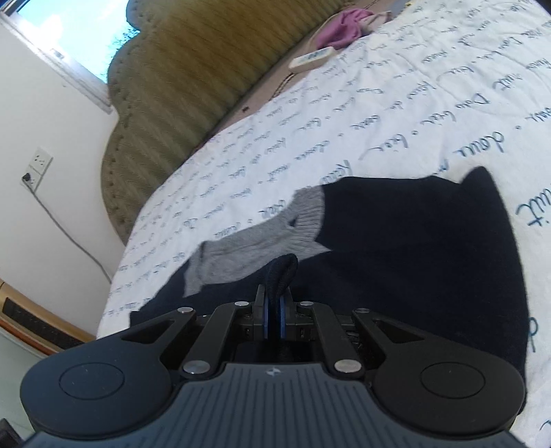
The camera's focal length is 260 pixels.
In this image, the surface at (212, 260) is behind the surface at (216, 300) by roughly 9cm.
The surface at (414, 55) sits 27cm from the camera.
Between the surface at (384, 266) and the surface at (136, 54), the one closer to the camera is the surface at (384, 266).
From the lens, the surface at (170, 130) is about 88cm away.
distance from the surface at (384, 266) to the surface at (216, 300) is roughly 14cm
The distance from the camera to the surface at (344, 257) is 18cm.
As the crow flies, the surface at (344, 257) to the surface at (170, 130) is 92cm.
